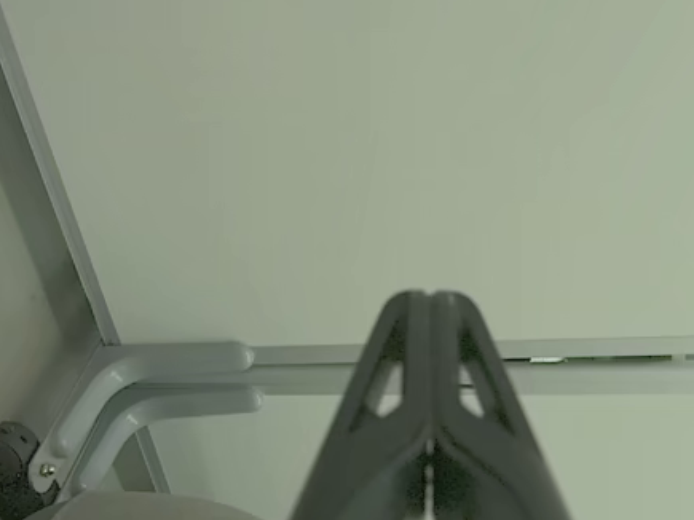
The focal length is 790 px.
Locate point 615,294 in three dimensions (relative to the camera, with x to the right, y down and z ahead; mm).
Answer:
(292, 36, 827)

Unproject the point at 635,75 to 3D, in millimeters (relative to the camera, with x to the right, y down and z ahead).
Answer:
(264, -169, 694)

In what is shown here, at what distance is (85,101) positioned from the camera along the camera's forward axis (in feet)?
2.56

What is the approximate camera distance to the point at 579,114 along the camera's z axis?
2.368 feet

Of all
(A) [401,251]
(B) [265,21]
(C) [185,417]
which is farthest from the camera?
(C) [185,417]

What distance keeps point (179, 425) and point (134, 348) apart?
13.0cm

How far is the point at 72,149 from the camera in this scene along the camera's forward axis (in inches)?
31.97

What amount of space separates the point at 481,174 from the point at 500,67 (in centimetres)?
11.0

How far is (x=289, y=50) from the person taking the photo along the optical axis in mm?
725

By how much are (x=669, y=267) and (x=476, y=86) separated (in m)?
0.29

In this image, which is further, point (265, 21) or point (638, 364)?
point (638, 364)

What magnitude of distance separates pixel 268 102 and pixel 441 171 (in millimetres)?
180

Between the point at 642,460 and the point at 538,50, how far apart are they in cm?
54.8

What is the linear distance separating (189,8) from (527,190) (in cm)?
36.3

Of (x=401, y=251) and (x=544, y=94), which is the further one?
(x=401, y=251)

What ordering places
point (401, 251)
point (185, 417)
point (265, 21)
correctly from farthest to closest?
1. point (185, 417)
2. point (401, 251)
3. point (265, 21)

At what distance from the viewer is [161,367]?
0.94 meters

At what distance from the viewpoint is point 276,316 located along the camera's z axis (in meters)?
0.90

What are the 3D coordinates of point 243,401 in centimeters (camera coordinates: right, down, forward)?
(-12.3, 17.1, 95.9)

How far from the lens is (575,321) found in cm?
85.3

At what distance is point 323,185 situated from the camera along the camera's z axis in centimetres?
79.9

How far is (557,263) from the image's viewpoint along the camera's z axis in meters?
0.81
